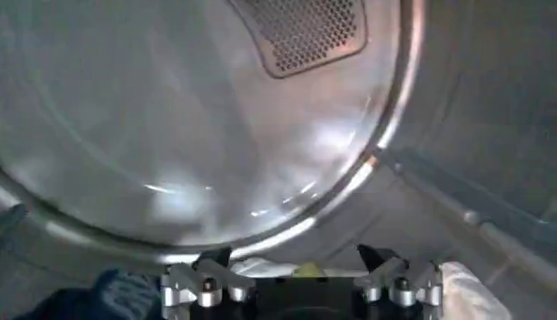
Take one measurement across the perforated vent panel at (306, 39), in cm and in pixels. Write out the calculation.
True size: about 16.9 cm
Endpoints: (253, 39), (366, 39)
Size in pixels = 366 - 253 = 113 px
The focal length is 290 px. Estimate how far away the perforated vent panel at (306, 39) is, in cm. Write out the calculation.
Distance = focal length * true size / size in pixels = 290 * 16.9 / 113 = 43.4 cm
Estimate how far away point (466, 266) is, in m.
0.310
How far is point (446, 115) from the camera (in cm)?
39.0
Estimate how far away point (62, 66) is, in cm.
38.2
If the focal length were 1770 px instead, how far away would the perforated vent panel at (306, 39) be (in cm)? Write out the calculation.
Distance = focal length * true size / size in pixels = 1770 * 16.9 / 113 = 264.7 cm
